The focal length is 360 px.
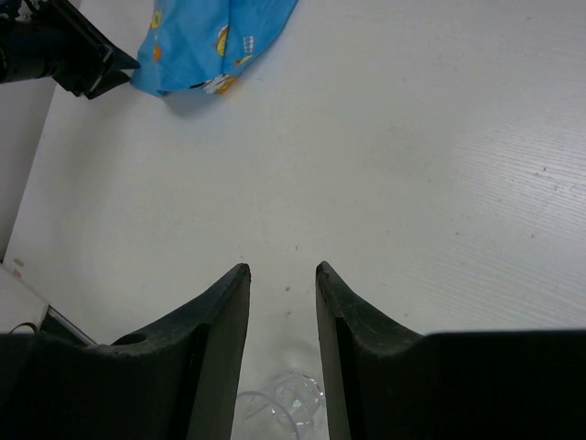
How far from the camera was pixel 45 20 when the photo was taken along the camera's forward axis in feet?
1.308

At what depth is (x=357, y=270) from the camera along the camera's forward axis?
367 millimetres

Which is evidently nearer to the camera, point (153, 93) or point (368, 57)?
point (368, 57)

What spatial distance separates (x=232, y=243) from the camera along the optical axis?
0.434 metres

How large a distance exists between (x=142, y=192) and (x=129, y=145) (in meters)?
0.078

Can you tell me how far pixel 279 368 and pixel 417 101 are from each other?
0.314 metres

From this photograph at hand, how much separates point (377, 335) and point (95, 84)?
0.493 metres

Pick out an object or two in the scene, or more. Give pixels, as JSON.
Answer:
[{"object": "glass", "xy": [293, 403]}]

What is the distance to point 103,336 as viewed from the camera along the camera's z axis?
20.33 inches

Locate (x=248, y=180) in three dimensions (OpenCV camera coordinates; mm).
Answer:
(-55, -50, 430)

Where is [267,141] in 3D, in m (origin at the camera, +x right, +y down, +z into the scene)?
(-0.031, -0.094, 0.422)

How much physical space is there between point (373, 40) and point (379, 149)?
0.387 ft

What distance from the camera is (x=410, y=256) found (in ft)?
1.132

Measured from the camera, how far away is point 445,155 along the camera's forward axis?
1.104 ft

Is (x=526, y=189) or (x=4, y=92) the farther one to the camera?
(x=4, y=92)

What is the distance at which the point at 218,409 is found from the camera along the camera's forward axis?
0.283 feet

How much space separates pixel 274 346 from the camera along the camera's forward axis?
0.402 m

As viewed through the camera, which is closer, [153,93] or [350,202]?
[350,202]
